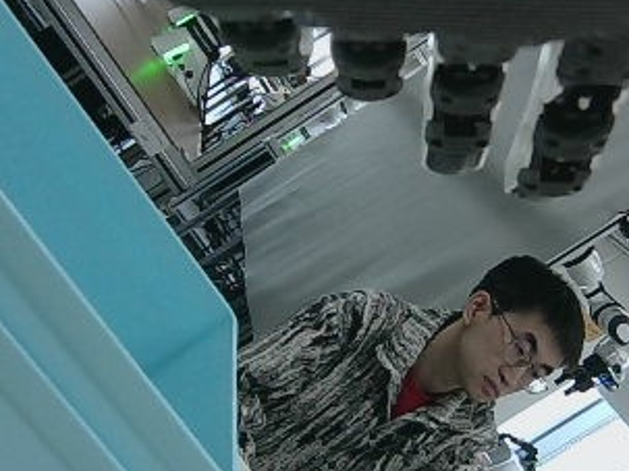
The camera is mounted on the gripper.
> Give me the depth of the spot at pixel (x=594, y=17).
Around 8.6 centimeters.
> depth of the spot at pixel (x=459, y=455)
Around 172.9 centimeters.
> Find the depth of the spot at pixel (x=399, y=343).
Around 169.5 centimeters.
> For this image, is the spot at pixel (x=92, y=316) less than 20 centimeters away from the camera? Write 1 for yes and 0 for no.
0
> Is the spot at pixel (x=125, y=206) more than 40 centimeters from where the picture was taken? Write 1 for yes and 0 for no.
1
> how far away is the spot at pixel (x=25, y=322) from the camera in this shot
Around 39.5 centimeters.
